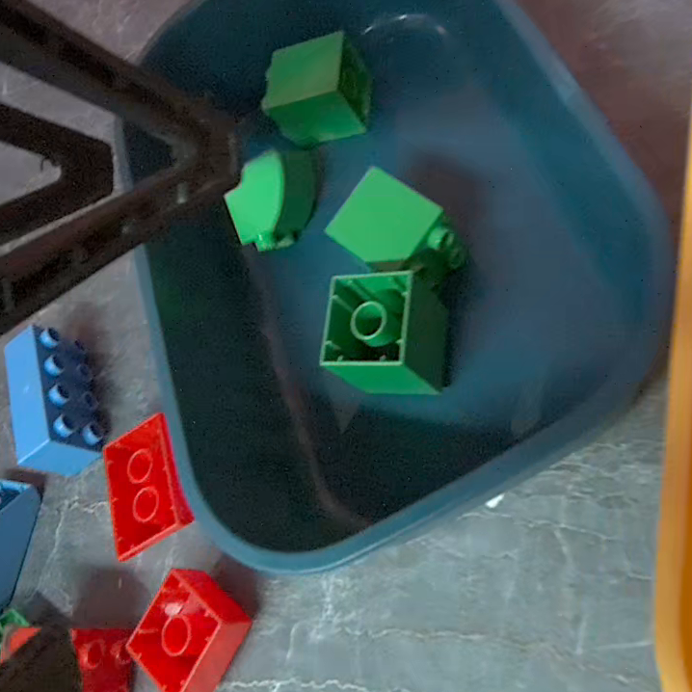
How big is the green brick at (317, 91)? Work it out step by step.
True size ≈ 5.3 cm
Edges: (262, 109), (369, 76)
Apparent size = √((369 - 262)² + (109 - 76)²) = 112 px
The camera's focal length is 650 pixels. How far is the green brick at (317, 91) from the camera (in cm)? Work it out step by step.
Depth = focal length · true size / apparent size = 650 · 5.3 / 112 = 30.8 cm
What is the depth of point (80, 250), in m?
0.13
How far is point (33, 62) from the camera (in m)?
0.12
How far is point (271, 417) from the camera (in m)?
0.27
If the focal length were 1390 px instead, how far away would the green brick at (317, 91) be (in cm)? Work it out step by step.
Depth = focal length · true size / apparent size = 1390 · 5.3 / 112 = 65.8 cm
